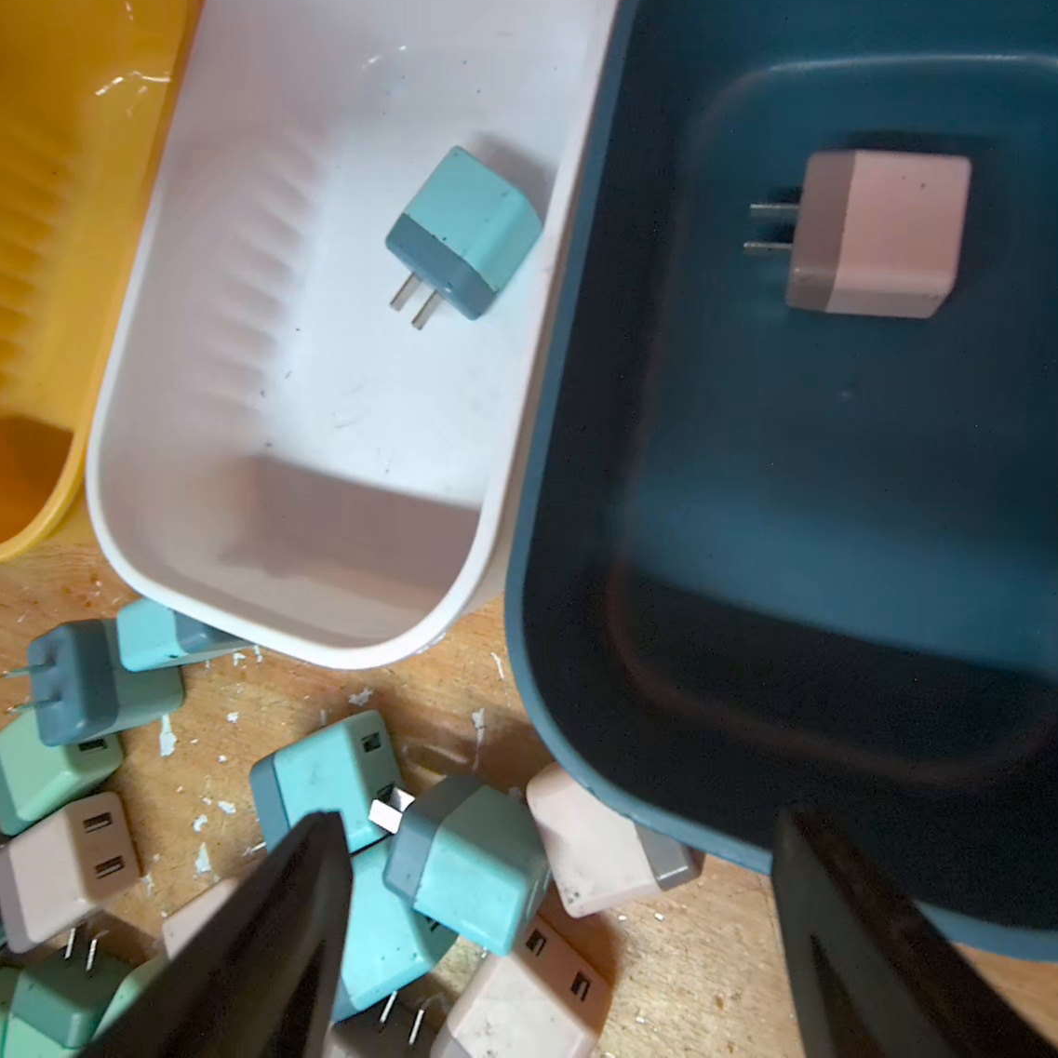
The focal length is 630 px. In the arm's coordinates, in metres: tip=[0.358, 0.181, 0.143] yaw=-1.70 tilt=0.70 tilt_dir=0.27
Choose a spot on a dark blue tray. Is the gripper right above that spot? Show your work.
Dark blue tray: at (917, 575)
Where the gripper would land: (674, 717)
Offset right in the image ≈ 0.075 m
Offset up in the image ≈ 0.043 m
Image right, in the arm's axes = (cos(yaw), sin(yaw)) = (cos(-1.70), sin(-1.70)) = (-0.129, -0.992)
Image up, in the arm's axes = (-sin(yaw), cos(yaw)) = (0.992, -0.129)
Move = offset right * image right + offset up * image up = 0.075 * (-0.129, -0.992) + 0.043 * (0.992, -0.129) = (0.033, -0.080) m
New position = tip + move = (0.358, 0.181) + (0.033, -0.080) = (0.391, 0.101) m
Distance to move = sqrt(0.033^2 + (-0.080)^2) = 0.087 m
Lined up (within 0.02 m)? 0.087 >= 0.02, so no
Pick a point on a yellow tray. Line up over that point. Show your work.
Yellow tray: at (24, 164)
Where the gripper would land: (674, 717)
Offset right in the image ≈ -0.327 m
Offset up in the image ≈ 0.240 m
Image right, in the arm's axes = (cos(yaw), sin(yaw)) = (cos(-1.70), sin(-1.70)) = (-0.129, -0.992)
Image up, in the arm's axes = (-sin(yaw), cos(yaw)) = (0.992, -0.129)
Move = offset right * image right + offset up * image up = -0.327 * (-0.129, -0.992) + 0.240 * (0.992, -0.129) = (0.280, 0.293) m
New position = tip + move = (0.358, 0.181) + (0.280, 0.293) = (0.638, 0.474) m
Distance to move = sqrt(0.280^2 + 0.293^2) = 0.405 m
Lined up to begin with (within 0.02 m)? 0.405 >= 0.02, so no
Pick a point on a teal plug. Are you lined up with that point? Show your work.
Teal plug: at (464, 234)
Where the gripper would land: (674, 717)
Offset right in the image ≈ -0.070 m
Offset up in the image ≈ 0.157 m
Image right, in the arm's axes = (cos(yaw), sin(yaw)) = (cos(-1.70), sin(-1.70)) = (-0.129, -0.992)
Image up, in the arm's axes = (-sin(yaw), cos(yaw)) = (0.992, -0.129)
Move = offset right * image right + offset up * image up = -0.070 * (-0.129, -0.992) + 0.157 * (0.992, -0.129) = (0.165, 0.049) m
New position = tip + move = (0.358, 0.181) + (0.165, 0.049) = (0.523, 0.230) m
Distance to move = sqrt(0.165^2 + 0.049^2) = 0.172 m
Lined up (within 0.02 m)? 0.172 >= 0.02, so no
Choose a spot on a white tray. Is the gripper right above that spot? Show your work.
White tray: at (303, 450)
Where the gripper would land: (674, 717)
Offset right in the image ≈ -0.160 m
Offset up in the image ≈ 0.094 m
Image right, in the arm's axes = (cos(yaw), sin(yaw)) = (cos(-1.70), sin(-1.70)) = (-0.129, -0.992)
Image up, in the arm's axes = (-sin(yaw), cos(yaw)) = (0.992, -0.129)
Move = offset right * image right + offset up * image up = -0.160 * (-0.129, -0.992) + 0.094 * (0.992, -0.129) = (0.114, 0.147) m
New position = tip + move = (0.358, 0.181) + (0.114, 0.147) = (0.472, 0.328) m
Distance to move = sqrt(0.114^2 + 0.147^2) = 0.186 m
Lined up (within 0.02 m)? 0.186 >= 0.02, so no
